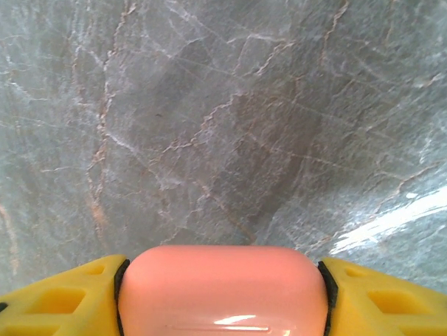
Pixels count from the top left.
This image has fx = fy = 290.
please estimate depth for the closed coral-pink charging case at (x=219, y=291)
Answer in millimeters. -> 71
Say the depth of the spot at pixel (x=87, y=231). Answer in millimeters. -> 194
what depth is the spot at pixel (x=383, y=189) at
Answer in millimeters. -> 101
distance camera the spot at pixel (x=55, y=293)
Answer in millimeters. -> 70
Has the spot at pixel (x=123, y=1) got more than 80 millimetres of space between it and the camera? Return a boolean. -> True
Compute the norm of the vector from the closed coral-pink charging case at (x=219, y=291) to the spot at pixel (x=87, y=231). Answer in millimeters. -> 153
